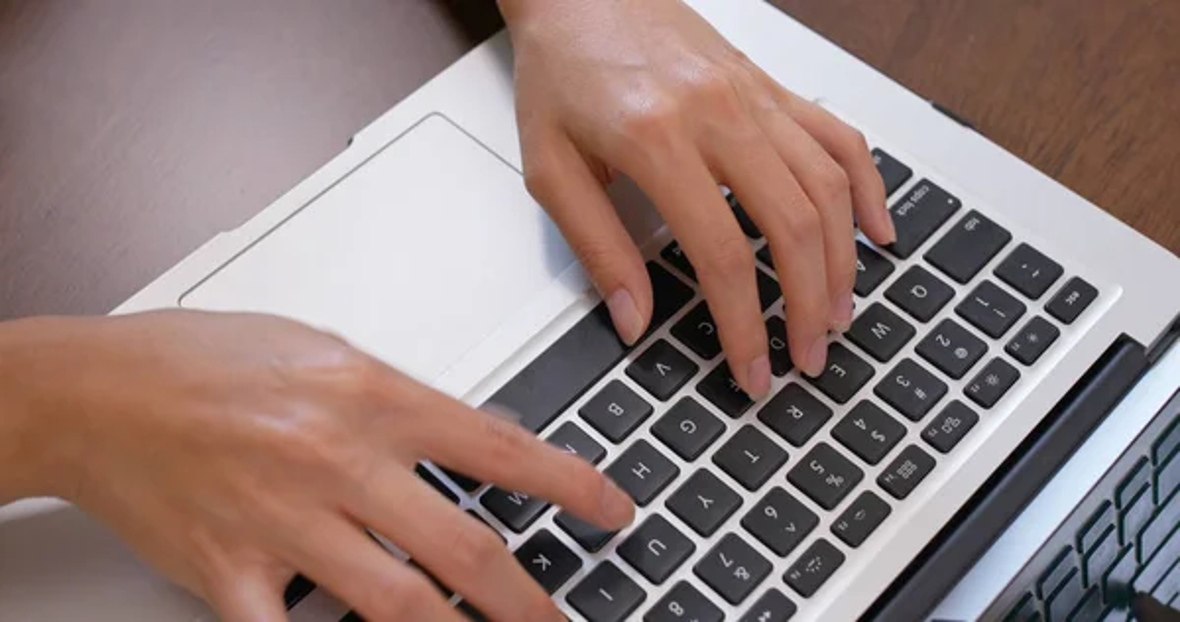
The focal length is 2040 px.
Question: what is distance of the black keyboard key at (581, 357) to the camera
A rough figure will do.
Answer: Its depth is about 66 centimeters.

